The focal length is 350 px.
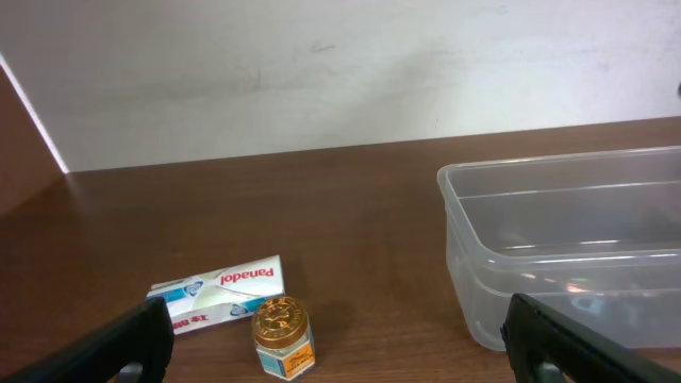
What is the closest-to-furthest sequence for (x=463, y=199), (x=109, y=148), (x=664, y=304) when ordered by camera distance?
(x=664, y=304) < (x=463, y=199) < (x=109, y=148)

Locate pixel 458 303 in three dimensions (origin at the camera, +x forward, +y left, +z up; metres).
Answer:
(0.301, -0.101, -0.097)

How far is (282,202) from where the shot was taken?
1.581ft

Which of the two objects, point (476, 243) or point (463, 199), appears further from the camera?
point (463, 199)

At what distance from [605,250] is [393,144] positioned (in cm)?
35.8

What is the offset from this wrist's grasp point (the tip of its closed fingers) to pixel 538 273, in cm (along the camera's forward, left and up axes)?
(10.8, -11.7, -1.5)

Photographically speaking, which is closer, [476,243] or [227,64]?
[476,243]

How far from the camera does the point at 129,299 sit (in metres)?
0.35

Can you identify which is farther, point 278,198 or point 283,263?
point 278,198

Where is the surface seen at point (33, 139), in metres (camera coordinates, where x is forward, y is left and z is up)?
(0.609, 0.550, 0.093)

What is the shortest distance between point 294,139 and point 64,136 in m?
0.42

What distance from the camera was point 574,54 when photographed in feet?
1.81

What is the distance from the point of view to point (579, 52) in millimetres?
549

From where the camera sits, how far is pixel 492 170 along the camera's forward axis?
0.973ft

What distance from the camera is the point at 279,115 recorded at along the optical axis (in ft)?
1.98

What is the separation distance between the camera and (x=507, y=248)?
1.128ft

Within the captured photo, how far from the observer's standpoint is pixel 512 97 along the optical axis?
58.5cm

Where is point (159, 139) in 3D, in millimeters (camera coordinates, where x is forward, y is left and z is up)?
(629, 335, 96)

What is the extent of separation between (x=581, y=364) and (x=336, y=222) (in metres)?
0.36

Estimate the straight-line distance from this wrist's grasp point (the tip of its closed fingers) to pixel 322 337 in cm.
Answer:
20.9

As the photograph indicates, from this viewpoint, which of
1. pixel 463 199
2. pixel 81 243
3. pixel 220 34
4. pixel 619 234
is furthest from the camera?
pixel 220 34

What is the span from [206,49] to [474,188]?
1.554ft

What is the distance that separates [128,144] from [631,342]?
2.429 feet

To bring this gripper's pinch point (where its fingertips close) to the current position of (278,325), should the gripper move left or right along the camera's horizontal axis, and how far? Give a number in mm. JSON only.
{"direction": "left", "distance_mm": 43}

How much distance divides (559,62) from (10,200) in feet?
3.03

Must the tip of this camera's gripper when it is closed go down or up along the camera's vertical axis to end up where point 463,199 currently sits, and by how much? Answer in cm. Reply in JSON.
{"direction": "up", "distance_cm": 2.7}

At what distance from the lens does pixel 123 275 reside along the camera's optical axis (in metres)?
0.38
